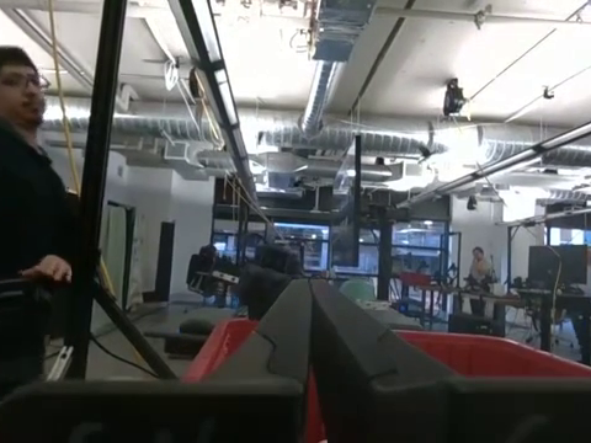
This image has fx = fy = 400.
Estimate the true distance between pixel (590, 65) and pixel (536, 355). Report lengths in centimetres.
424.2

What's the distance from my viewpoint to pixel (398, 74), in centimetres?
406.7

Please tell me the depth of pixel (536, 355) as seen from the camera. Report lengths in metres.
0.535

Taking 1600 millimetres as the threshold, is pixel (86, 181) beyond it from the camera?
no

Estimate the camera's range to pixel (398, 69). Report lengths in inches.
157.4

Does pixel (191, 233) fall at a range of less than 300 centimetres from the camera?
no

